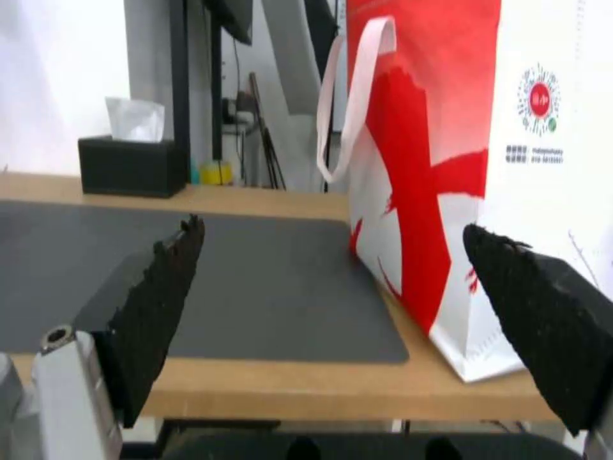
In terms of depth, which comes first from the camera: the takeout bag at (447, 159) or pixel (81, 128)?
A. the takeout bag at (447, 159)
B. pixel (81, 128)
A
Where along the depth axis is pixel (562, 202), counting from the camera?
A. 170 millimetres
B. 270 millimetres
B
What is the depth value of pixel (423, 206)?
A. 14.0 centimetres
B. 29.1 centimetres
B
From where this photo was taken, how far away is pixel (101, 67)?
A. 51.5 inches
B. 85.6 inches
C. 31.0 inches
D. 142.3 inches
C
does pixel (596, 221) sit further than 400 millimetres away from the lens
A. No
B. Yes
A
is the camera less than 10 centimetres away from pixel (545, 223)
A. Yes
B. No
B
